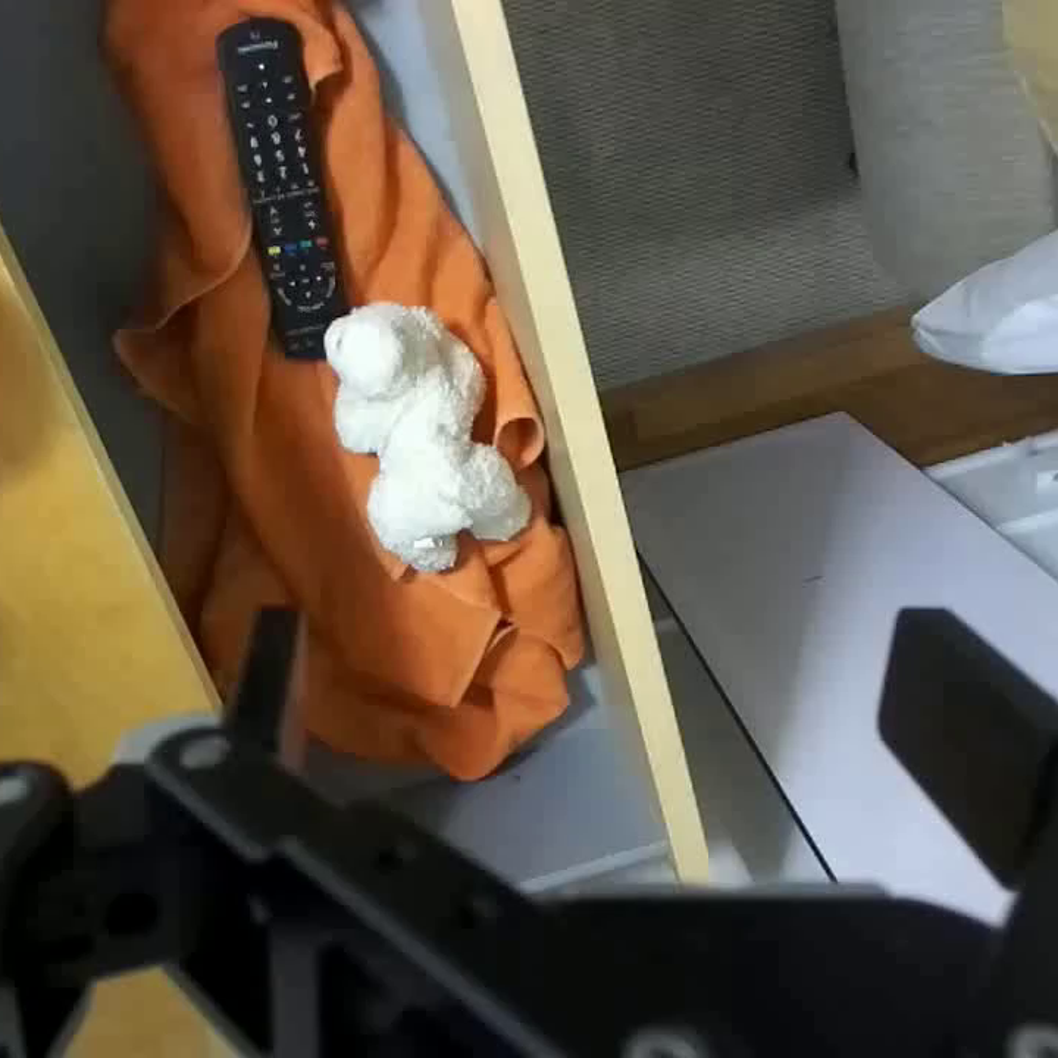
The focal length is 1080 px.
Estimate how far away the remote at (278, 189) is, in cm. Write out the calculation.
True span ≈ 5.0 cm
Edge pixels: (248, 196), (323, 181)
Span in the image = √((323 - 248)² + (196 - 181)²) = 76 px
Depth = focal length · true span / span in the image = 1080 · 5.0 / 76 = 71.1 cm
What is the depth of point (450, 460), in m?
0.69
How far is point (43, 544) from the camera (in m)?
0.59
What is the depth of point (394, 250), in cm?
73.8
